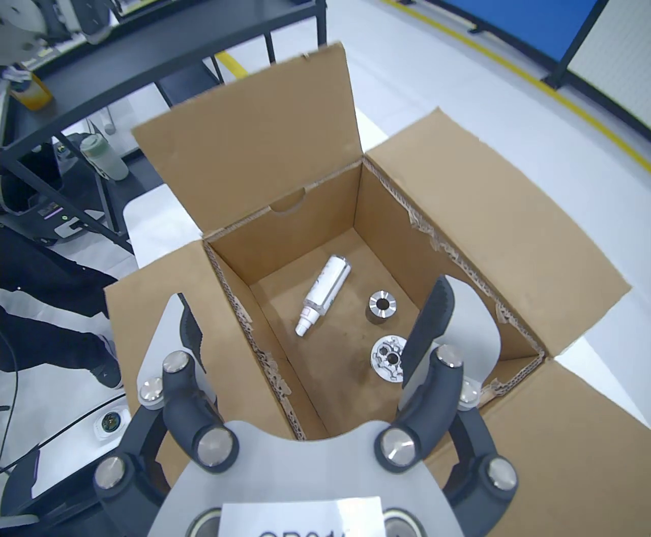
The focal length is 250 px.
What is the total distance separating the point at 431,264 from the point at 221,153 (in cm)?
26.9

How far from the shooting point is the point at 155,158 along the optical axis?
21.5 centimetres

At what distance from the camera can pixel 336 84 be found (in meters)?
0.257

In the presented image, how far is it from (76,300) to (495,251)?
3.249 ft

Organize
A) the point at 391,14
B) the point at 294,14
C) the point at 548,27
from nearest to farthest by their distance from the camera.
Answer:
1. the point at 294,14
2. the point at 548,27
3. the point at 391,14

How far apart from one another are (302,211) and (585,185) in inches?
68.50

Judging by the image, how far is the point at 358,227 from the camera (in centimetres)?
43.3

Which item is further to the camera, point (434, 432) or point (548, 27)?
point (548, 27)

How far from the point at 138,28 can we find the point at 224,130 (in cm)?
69.9

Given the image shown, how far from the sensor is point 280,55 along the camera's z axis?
1.691 meters

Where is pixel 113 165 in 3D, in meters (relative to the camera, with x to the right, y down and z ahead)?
(-0.698, -0.333, 0.769)

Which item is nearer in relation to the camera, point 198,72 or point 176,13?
point 176,13

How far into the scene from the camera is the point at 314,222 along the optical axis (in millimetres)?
367

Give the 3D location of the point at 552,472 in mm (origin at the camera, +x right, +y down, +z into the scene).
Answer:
(168, 152, 164)

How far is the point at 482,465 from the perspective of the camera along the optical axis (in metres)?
0.063

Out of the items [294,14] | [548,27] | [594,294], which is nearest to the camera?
[594,294]

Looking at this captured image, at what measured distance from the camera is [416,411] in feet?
0.211

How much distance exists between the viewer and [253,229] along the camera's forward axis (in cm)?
30.9

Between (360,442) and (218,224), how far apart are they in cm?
26.6

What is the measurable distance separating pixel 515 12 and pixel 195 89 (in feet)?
7.265

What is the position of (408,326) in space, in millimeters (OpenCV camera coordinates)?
(130, 95, 380)

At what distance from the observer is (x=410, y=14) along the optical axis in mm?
1924

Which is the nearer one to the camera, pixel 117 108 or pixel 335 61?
pixel 335 61
